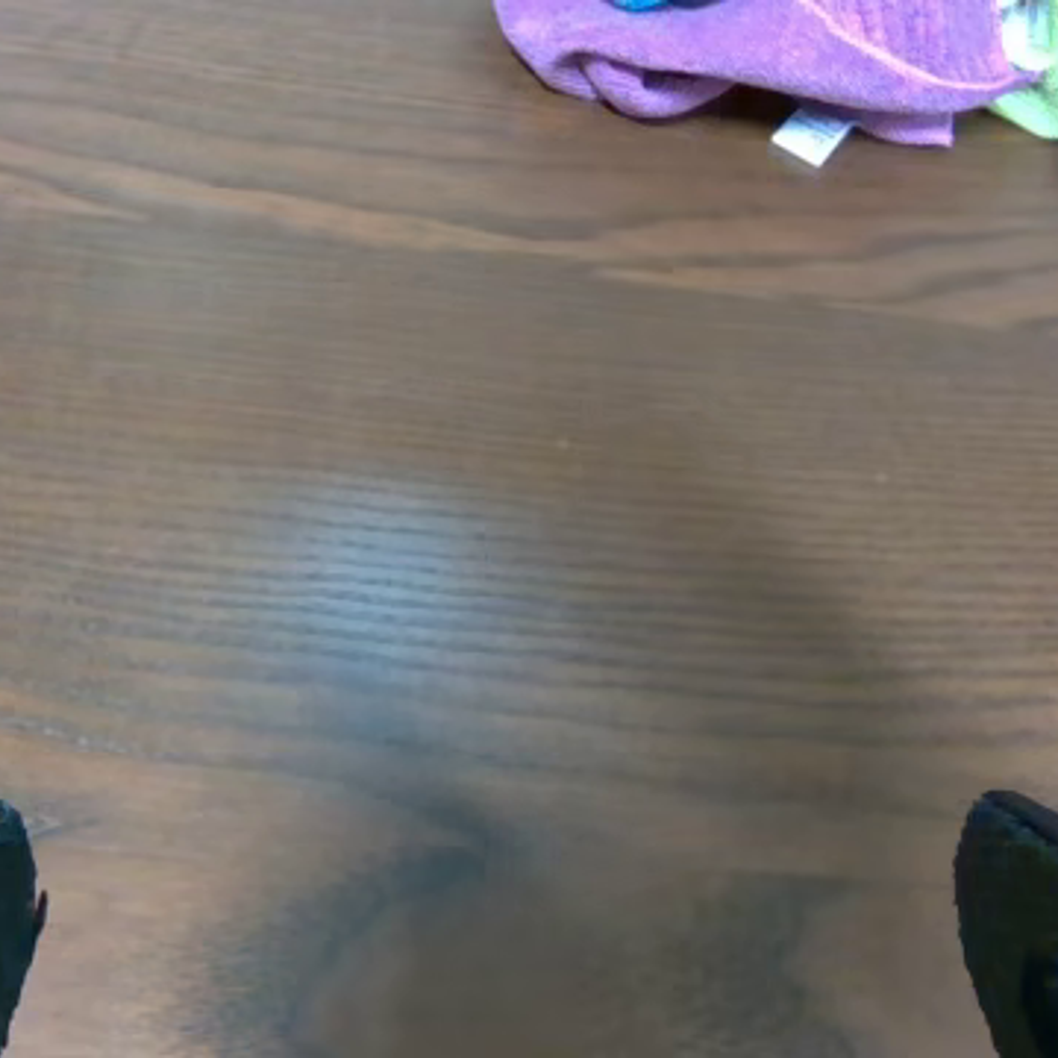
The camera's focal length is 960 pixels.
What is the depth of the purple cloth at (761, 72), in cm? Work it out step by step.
Actual size ≈ 17.9 cm
Edge pixels: (536, 72), (1018, 72)
Size in the image = 1018 - 536 = 482 px
Distance from the camera = focal length × actual size / size in the image = 960 × 17.9 / 482 = 35.7 cm
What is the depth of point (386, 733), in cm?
20.8
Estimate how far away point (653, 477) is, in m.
0.257
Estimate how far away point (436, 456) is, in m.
0.252
